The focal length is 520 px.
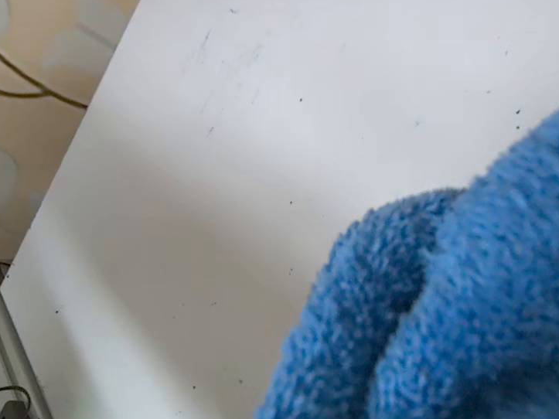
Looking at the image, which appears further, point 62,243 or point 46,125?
point 46,125

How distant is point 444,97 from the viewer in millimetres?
246

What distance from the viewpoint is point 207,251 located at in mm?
340

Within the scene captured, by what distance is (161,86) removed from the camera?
453 millimetres

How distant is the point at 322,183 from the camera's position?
0.937 ft

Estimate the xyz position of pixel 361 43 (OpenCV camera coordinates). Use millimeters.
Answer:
(49, -87, 299)

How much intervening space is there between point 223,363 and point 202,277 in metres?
0.058

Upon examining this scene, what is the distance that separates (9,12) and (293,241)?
0.431 metres

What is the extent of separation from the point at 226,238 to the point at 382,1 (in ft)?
0.522

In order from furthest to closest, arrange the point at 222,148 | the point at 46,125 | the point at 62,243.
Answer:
the point at 46,125, the point at 62,243, the point at 222,148

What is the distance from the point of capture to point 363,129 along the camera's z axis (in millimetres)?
277

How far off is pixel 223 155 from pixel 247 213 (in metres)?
0.054

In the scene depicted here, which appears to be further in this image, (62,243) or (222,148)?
(62,243)

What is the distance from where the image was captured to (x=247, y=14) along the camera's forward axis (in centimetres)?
39.5

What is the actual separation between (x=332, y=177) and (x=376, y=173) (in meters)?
0.030

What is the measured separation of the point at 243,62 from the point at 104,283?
0.610ft

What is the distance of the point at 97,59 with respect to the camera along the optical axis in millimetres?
625

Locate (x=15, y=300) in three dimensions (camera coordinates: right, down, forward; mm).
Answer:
(-238, 81, 533)

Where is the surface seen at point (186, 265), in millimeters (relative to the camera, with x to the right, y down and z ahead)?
(-56, 35, 352)

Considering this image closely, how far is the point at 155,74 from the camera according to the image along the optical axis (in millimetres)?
465

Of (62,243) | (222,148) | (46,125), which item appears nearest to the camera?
(222,148)

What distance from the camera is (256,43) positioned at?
0.373 meters
